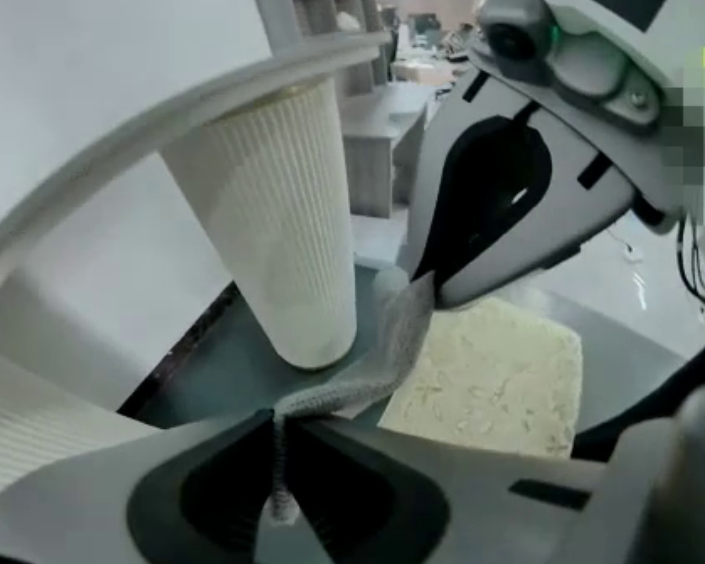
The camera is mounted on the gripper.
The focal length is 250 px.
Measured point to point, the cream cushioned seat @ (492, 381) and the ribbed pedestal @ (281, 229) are 360 mm apart.
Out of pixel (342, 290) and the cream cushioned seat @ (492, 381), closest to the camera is the cream cushioned seat @ (492, 381).
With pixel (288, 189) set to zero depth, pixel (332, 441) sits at -246 mm.
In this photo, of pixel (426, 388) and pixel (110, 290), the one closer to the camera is pixel (426, 388).
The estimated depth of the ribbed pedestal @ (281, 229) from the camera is 360 mm.
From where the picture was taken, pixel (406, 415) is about 311 mm away.
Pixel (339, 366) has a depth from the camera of 814 mm.
